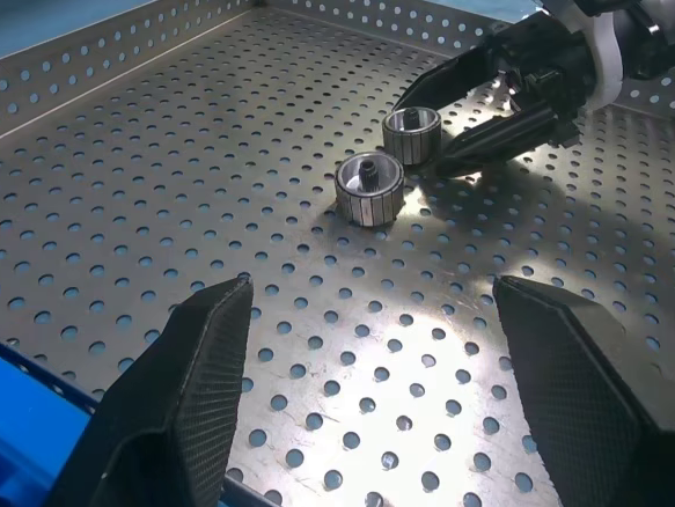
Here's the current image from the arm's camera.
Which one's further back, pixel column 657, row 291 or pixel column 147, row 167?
pixel column 147, row 167

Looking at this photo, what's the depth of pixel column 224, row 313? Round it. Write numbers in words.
eight centimetres

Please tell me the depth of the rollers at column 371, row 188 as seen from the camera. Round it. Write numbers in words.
twenty-four centimetres

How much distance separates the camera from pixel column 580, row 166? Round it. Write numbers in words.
thirty centimetres

